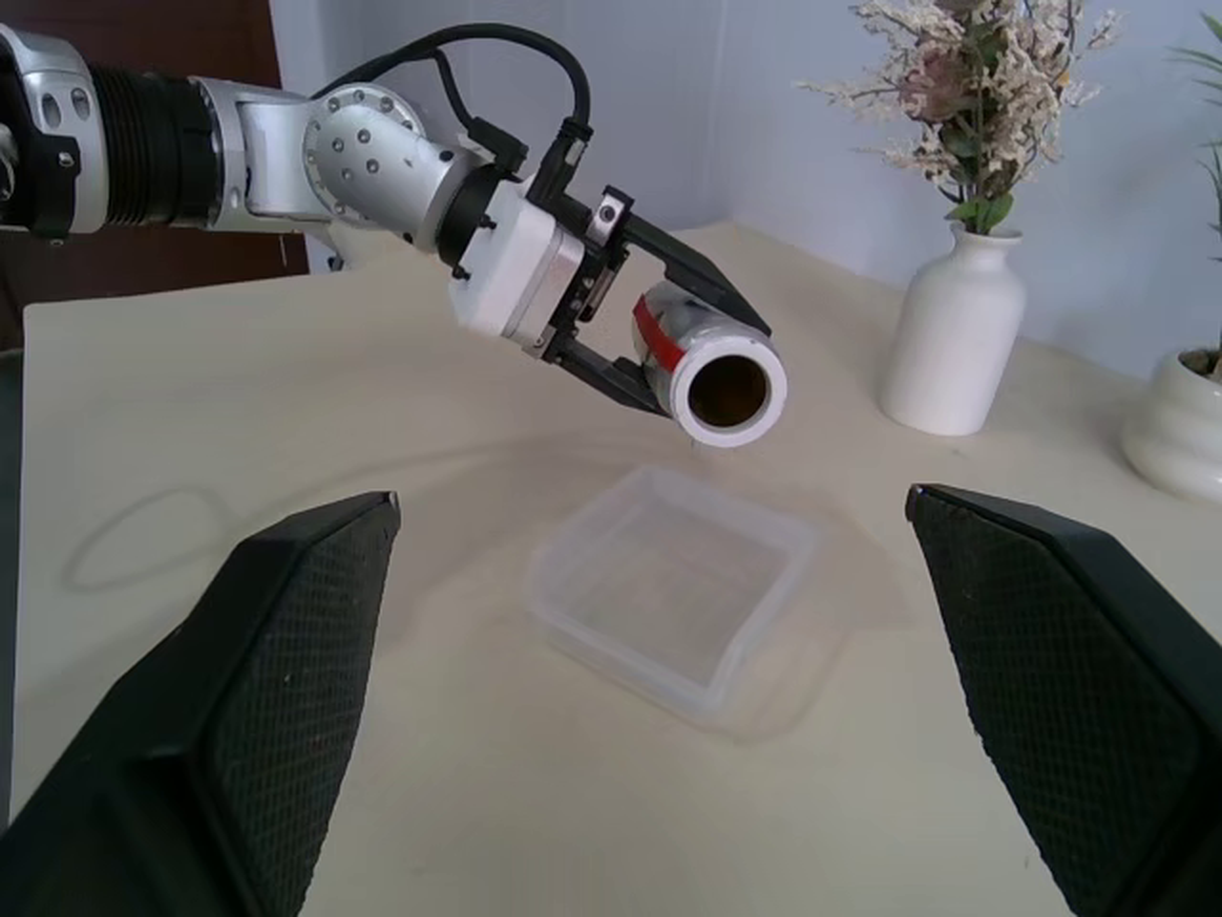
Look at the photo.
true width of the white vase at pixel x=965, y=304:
8cm
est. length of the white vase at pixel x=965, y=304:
14cm
